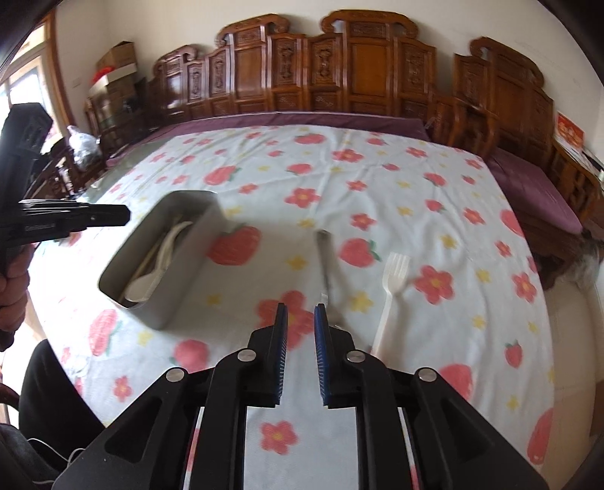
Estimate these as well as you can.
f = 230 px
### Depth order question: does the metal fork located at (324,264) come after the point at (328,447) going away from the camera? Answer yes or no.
Yes.

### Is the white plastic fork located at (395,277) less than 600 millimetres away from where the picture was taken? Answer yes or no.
Yes.

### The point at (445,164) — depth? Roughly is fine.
44 centimetres.

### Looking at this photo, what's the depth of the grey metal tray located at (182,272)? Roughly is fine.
26 centimetres.

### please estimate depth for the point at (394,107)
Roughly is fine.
95 centimetres.

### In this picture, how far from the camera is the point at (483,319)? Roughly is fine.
21 centimetres.

